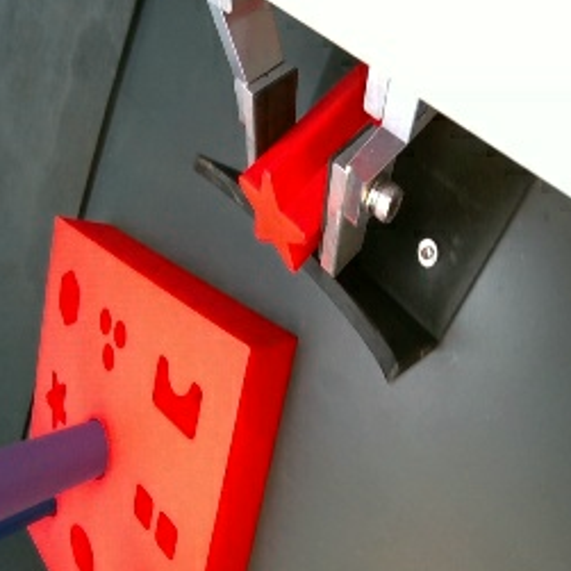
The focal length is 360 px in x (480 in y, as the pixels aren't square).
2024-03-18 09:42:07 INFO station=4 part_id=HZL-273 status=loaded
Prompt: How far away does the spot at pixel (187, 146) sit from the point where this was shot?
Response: 287 millimeters

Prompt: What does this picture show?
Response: A metal gripper holds a red star-shaped piece near a thick red board with variously shaped holes, with purple and blue rods sticking out of it.

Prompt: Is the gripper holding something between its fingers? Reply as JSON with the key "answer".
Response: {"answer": "yes"}

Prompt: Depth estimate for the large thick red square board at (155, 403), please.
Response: 230 millimeters

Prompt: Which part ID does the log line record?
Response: HZL-273

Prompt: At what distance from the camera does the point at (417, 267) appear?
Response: 182 millimeters

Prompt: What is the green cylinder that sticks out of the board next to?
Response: The cylinder sticking out of the board is purple, not green, and it is next to a blue one.

